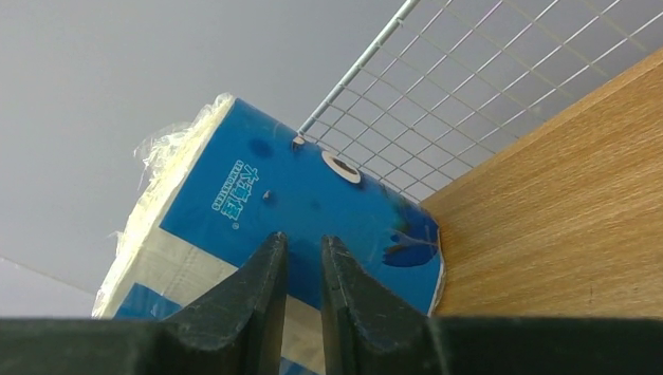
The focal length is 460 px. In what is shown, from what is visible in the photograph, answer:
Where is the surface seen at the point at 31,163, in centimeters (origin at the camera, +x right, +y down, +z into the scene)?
(-33.2, -2.7, 49.0)

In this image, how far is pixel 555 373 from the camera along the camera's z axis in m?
0.032

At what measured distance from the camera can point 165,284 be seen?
0.144 m

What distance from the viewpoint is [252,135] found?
0.532 feet

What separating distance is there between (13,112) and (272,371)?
0.463 meters

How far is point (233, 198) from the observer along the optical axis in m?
0.151

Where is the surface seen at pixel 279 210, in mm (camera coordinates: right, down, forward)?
(-18, 8, 156)

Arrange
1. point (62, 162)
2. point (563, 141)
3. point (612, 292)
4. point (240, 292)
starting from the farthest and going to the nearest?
point (62, 162) > point (563, 141) > point (612, 292) > point (240, 292)

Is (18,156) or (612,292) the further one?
(18,156)

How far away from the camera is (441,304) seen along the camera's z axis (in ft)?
0.560

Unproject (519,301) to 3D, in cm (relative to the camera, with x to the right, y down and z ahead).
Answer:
(5.5, 3.4, 13.7)

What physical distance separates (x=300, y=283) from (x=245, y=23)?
227 mm

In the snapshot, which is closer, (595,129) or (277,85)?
(595,129)

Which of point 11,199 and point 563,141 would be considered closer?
point 563,141

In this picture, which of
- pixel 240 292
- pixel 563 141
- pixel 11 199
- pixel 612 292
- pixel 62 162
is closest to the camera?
pixel 240 292

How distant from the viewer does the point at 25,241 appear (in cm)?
64.1

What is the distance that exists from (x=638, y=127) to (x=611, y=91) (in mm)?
23

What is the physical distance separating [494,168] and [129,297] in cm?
14.3

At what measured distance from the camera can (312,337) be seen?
0.153m

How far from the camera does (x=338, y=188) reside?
17.1 cm

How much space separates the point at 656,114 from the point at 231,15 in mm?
266

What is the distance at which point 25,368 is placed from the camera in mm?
30
